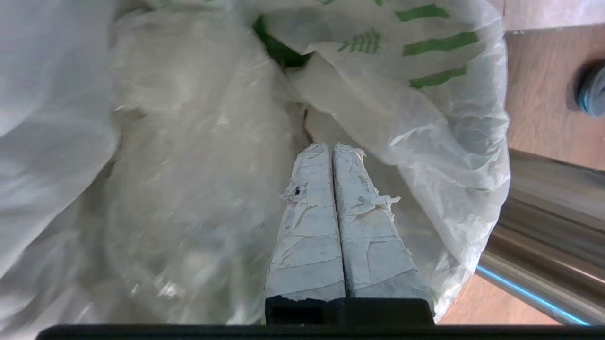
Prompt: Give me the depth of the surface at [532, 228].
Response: 0.410 m

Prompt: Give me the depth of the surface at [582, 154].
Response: 0.771 m

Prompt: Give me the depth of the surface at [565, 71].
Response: 0.649 m

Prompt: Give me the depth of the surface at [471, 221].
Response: 0.141 m

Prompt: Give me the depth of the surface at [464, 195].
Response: 0.140 m

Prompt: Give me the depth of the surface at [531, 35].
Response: 0.572 m

